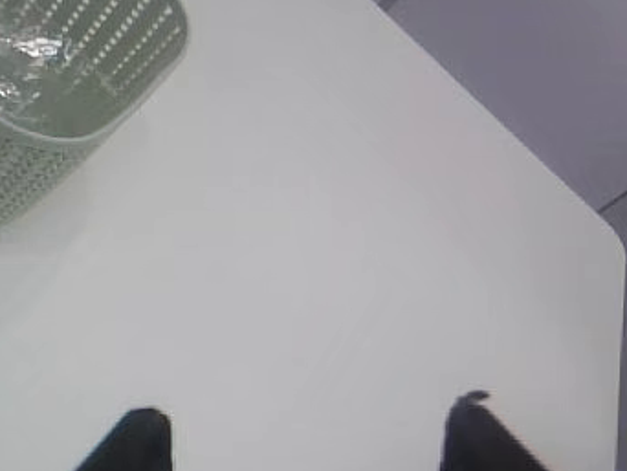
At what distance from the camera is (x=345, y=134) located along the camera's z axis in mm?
627

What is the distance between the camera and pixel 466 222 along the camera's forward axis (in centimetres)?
66.5

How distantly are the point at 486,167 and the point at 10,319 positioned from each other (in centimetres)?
45.5

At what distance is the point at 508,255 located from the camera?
67.8cm

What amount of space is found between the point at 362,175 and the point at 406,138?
8.2 centimetres

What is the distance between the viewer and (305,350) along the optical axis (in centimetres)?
48.1

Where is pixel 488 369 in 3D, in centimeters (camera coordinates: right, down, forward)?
(11.2, 8.5, 57.9)

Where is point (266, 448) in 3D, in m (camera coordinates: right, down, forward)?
(-0.022, 0.101, 0.427)

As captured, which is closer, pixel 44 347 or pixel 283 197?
pixel 44 347

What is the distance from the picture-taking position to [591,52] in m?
0.854

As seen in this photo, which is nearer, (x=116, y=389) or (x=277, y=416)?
(x=116, y=389)

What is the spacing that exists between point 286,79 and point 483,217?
18.7cm

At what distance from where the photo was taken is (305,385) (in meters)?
0.467

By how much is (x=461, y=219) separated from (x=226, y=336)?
0.880 ft

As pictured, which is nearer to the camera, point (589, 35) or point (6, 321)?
point (6, 321)

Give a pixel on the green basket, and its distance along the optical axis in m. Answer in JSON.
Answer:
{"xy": [17, 173], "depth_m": 0.334}

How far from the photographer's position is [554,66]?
0.868 meters

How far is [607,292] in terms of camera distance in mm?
749
